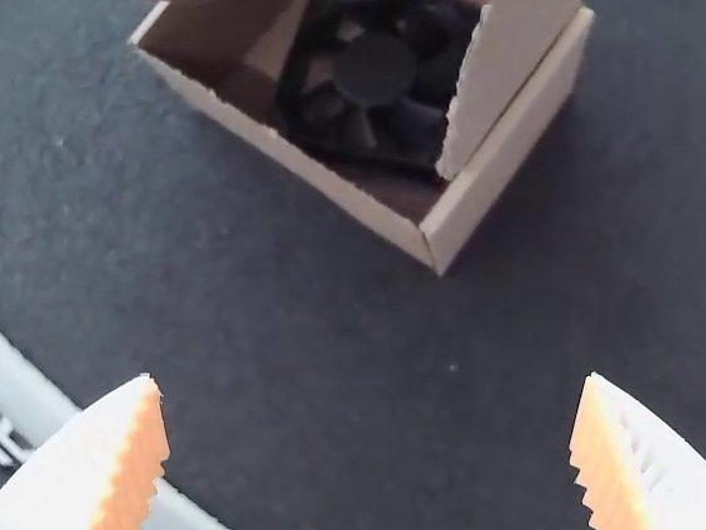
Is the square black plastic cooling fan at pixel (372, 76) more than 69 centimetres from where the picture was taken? No.
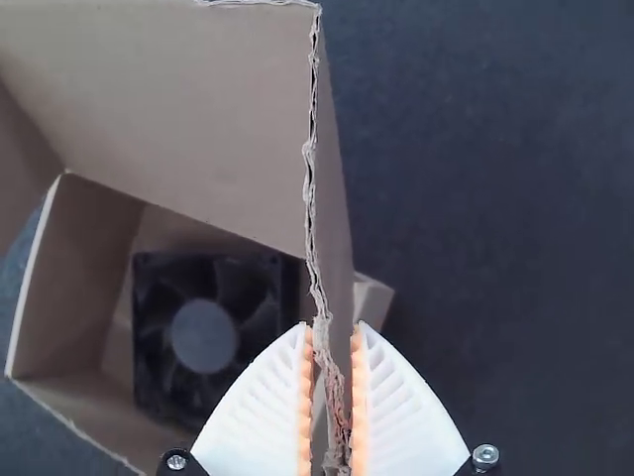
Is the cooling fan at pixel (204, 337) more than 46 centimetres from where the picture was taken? No.
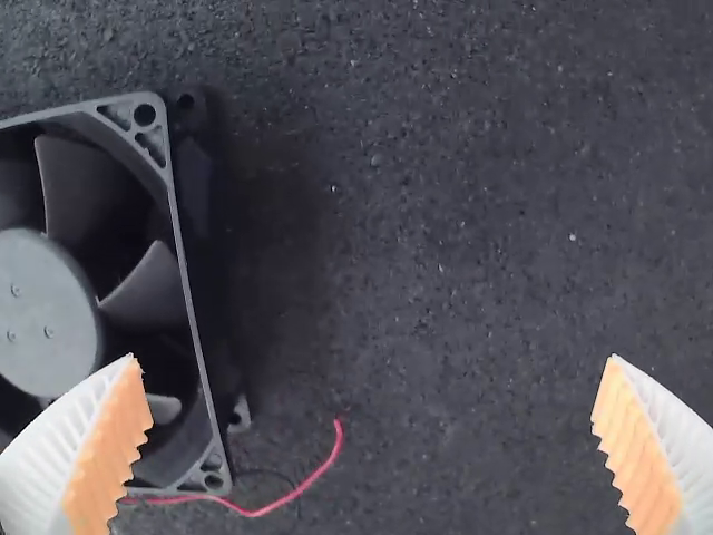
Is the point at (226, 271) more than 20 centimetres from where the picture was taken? No.
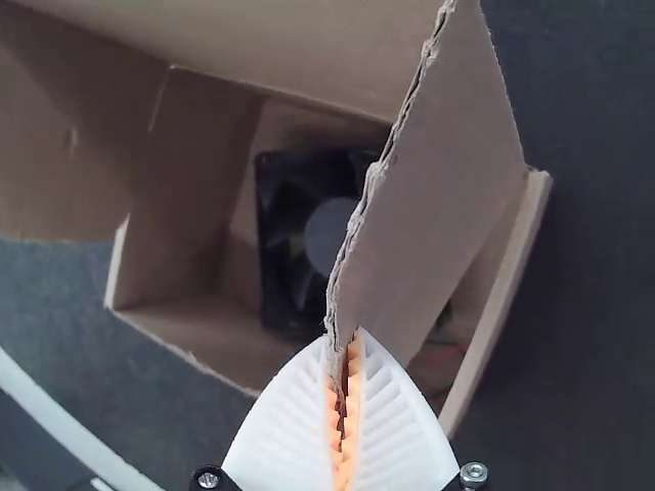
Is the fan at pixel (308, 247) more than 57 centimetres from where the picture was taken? No.
